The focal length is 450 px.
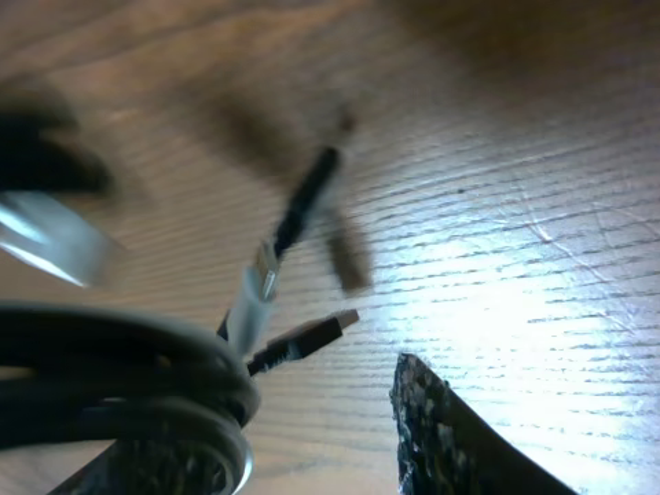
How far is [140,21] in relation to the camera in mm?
156

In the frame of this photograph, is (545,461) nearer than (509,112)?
No

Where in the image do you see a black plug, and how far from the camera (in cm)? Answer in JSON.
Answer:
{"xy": [310, 337], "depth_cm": 18.5}

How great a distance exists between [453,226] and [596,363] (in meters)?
0.06

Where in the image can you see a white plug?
[259,297]

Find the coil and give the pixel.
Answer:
(110, 385)

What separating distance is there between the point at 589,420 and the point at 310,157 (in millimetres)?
129

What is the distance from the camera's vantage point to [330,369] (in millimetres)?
189

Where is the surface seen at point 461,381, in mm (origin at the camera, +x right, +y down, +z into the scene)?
(48, 49, 168)

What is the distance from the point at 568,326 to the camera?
0.14 meters

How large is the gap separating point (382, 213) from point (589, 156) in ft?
0.20

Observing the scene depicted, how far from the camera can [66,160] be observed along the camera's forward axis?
7.76 inches

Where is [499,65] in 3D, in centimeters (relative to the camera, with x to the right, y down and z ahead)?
(4.6, -4.9, 12.3)

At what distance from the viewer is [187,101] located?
162mm

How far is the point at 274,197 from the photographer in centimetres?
16.5

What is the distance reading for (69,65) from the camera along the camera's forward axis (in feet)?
0.57

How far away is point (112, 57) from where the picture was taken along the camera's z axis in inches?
6.54

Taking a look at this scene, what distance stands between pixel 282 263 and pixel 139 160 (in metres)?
0.07

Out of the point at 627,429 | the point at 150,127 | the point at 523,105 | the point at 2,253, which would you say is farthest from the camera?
the point at 2,253

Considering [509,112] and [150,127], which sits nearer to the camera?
[509,112]
